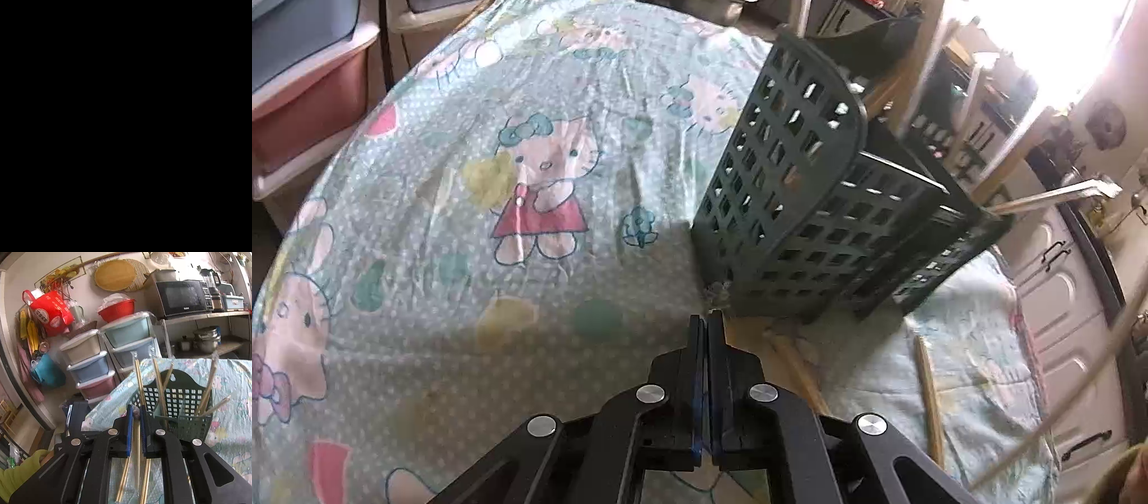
**Question:** Which of the two, the green basket @ [177, 399] or pixel [68, 348], is further from the camera? Reply in plain English.
**Answer:** Pixel [68, 348], I'd say.

**Question:** how far is pixel [115, 456] from the green basket @ [177, 399] in real life
Reply in plain English.
**Answer:** Best guess: 21.6 cm.

**Question:** Checking: how far is pixel [75, 442] from my camera right now? Reply in plain English.
**Answer:** 6.6 cm or so.

**Question:** Estimate, in the real 3D scene, the distance from pixel [84, 429] to pixel [129, 442]. Reply in plain English.
**Answer:** Best guess: 39.3 cm.

**Question:** So how far away from us is pixel [106, 332] in this picture? Reply in plain English.
**Answer:** Close to 74.4 cm.

